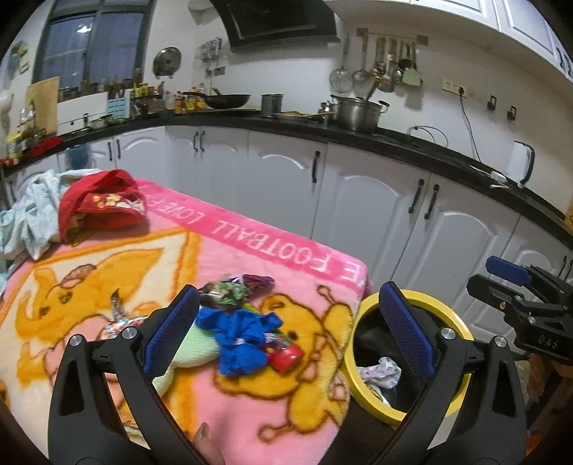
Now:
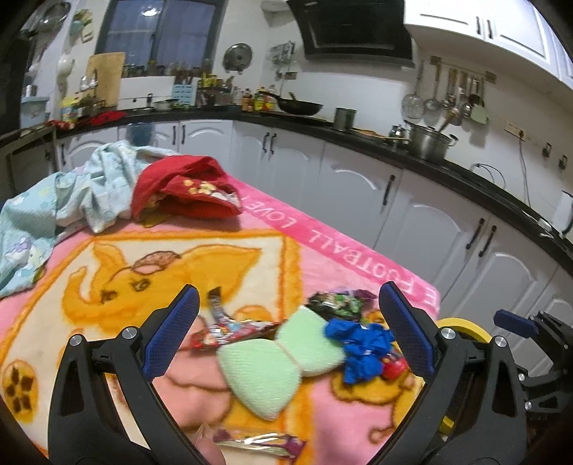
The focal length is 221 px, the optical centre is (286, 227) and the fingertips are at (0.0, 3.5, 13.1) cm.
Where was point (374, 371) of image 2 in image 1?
[252, 363]
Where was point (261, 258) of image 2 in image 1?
[162, 257]
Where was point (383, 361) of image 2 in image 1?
[266, 350]
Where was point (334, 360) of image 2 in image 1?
[205, 350]
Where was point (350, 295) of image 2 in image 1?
[237, 282]
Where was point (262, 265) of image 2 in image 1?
[162, 263]
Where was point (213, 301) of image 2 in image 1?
[113, 302]
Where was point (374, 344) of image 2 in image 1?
[247, 332]
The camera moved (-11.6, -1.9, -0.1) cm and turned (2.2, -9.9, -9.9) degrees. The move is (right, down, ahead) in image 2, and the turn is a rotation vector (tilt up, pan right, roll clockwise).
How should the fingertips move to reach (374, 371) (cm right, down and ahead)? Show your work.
Match in image 1: (252, 363)
Lens distortion: too large to triangulate
Depth ≈ 18.0 cm
Right of the camera ≈ 9.2 cm
Down from the camera ≈ 15.0 cm
Offset = (right, down, depth) - fingertips = (9.2, 15.0, 18.0) - (0.0, 3.5, 13.1) = (9.2, 11.5, 4.9) cm
Is that point where the fingertips would close? no
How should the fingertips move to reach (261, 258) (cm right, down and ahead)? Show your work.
Match in image 1: (162, 257)
Lens distortion: too large to triangulate
Depth ≈ 35.8 cm
Right of the camera = (x - centre x) · depth / focal length = (261 - 286) · 35.8 / 221 = -4.0 cm
Down from the camera = (y - centre y) · depth / focal length = (258 - 227) · 35.8 / 221 = 5.0 cm
Offset = (right, down, depth) - fingertips = (-4.0, 5.0, 35.8) - (0.0, 3.5, 13.1) = (-4.0, 1.5, 22.7) cm
Is that point where the fingertips would close? no
